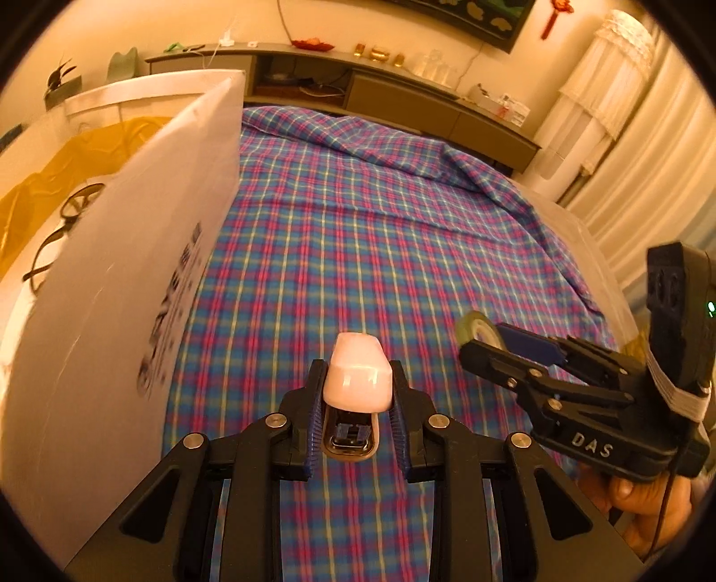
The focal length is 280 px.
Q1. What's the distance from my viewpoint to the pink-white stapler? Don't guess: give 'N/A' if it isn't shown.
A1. 9.3 cm.

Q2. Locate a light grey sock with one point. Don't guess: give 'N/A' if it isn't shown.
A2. N/A

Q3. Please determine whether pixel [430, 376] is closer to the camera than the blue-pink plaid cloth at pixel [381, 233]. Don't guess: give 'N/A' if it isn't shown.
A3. Yes.

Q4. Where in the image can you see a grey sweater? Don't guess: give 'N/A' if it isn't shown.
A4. N/A

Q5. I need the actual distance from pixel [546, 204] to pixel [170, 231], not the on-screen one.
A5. 64.5 cm.

